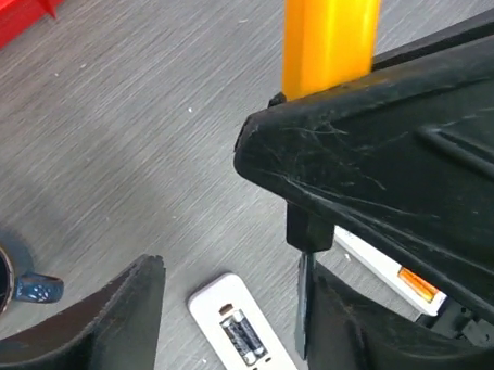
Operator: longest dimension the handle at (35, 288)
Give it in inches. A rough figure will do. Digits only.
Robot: 1
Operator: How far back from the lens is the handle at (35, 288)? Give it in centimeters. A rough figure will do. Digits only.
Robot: 26
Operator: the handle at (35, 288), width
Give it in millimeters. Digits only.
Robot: 16
